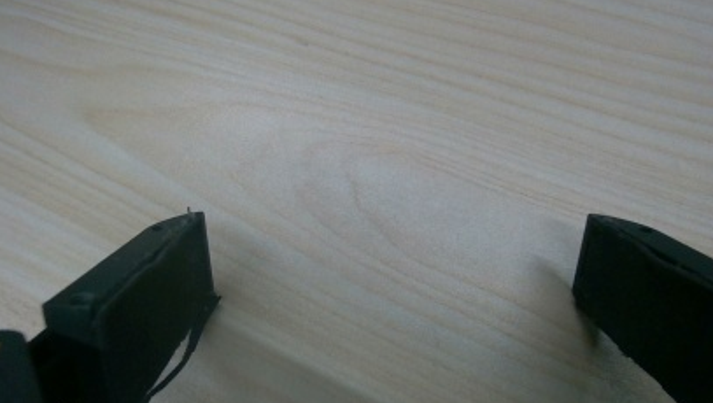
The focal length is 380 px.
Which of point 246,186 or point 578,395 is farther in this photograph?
point 246,186

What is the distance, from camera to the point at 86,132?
122 millimetres

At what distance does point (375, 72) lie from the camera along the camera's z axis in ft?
0.432

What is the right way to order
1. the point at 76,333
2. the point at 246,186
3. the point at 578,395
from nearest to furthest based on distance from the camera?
the point at 76,333
the point at 578,395
the point at 246,186

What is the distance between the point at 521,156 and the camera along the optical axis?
0.115m

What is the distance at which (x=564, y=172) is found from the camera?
0.113 meters

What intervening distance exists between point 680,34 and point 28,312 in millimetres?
225

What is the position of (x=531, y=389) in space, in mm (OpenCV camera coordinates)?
(40, 43, 87)

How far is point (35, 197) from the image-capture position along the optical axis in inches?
4.37

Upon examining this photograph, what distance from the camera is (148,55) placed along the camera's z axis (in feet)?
0.450

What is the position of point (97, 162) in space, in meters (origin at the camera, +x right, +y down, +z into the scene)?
(-0.080, -0.012, 0.116)

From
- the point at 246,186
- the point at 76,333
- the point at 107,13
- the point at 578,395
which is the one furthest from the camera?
the point at 107,13

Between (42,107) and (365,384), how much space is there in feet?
0.444

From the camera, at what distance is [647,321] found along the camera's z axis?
6.7cm

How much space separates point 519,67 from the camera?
0.434 ft

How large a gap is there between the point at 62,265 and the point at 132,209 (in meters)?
0.022

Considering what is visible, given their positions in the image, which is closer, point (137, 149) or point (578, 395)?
point (578, 395)

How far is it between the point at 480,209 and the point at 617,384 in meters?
0.051

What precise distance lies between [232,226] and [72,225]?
0.046 m

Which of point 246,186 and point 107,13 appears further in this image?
point 107,13

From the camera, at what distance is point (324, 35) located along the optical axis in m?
0.141

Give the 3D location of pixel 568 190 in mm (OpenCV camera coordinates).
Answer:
(62, -3, 110)

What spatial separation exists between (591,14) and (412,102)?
8.3cm
